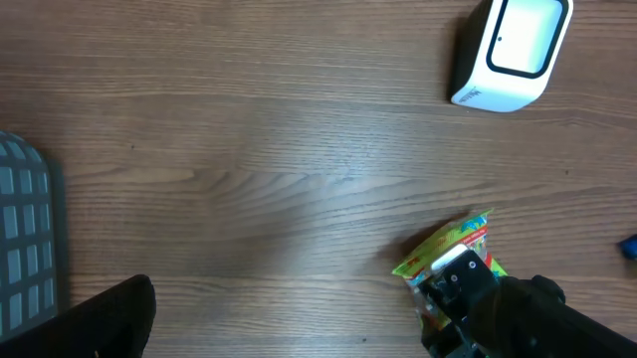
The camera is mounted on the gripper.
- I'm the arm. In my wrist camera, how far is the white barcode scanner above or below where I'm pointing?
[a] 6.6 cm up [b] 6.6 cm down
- [a] 6.6 cm up
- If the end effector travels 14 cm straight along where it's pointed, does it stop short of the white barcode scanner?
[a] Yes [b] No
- [a] Yes
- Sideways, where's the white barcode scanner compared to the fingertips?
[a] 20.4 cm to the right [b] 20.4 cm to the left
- [a] 20.4 cm to the right
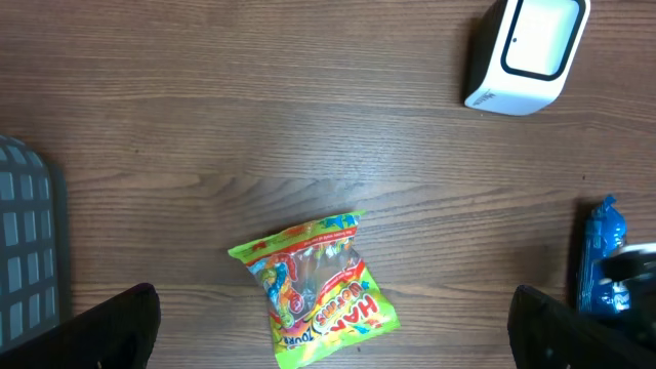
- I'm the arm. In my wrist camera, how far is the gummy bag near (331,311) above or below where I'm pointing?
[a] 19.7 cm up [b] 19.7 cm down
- [b] 19.7 cm down
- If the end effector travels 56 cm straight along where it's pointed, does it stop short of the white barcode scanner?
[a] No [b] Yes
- [a] No
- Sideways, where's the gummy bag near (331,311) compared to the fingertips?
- 0.2 cm to the right
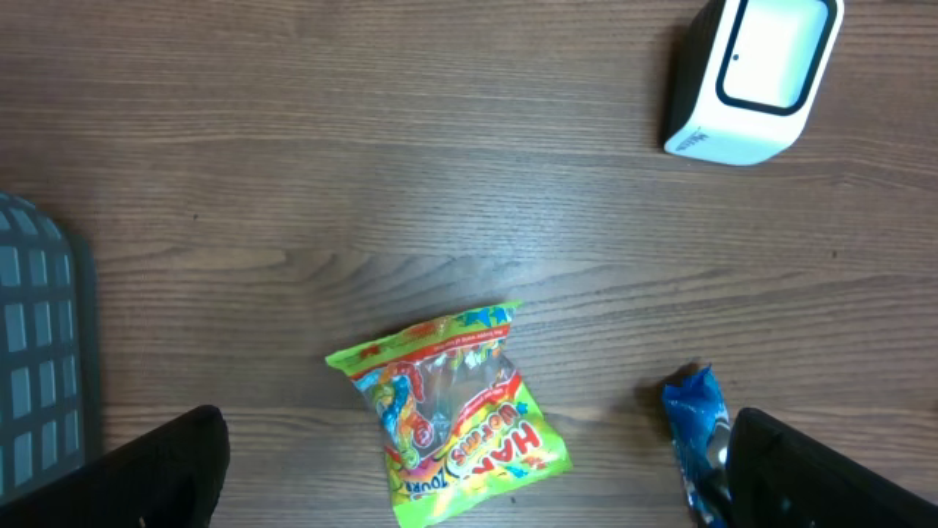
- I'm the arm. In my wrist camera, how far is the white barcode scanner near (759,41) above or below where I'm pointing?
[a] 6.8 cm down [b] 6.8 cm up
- [b] 6.8 cm up
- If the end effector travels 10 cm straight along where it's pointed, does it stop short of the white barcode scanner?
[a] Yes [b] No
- [a] Yes
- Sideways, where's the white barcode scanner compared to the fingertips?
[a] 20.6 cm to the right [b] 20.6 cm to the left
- [a] 20.6 cm to the right
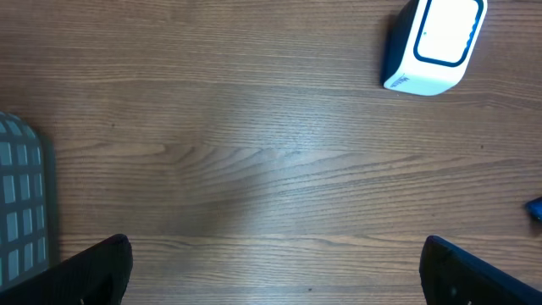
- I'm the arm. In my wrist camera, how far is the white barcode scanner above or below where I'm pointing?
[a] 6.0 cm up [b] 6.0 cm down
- [a] 6.0 cm up
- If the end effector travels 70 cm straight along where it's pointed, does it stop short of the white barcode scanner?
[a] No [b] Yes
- [a] No
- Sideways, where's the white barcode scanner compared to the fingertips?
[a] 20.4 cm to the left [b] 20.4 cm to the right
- [b] 20.4 cm to the right
